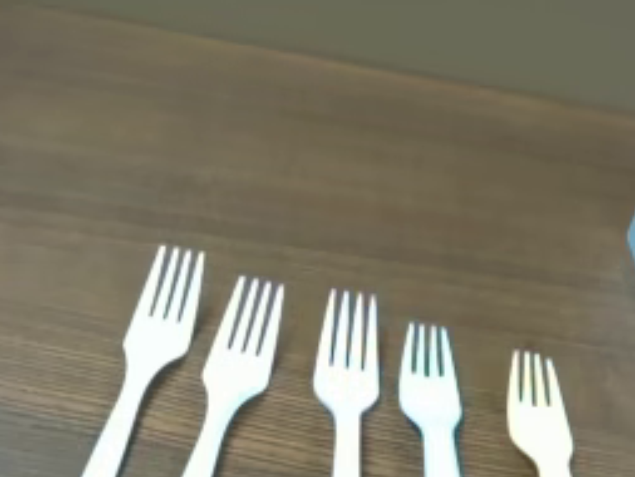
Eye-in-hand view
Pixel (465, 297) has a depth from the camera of 40.7 cm.
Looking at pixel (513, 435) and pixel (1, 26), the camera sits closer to pixel (513, 435).
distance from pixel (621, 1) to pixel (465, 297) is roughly 29.4 cm
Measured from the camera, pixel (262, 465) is 30.8 cm away.
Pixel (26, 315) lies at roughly 35.2 cm from the camera.
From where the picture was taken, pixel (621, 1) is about 57.2 cm away.
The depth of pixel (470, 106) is 58.9 cm.
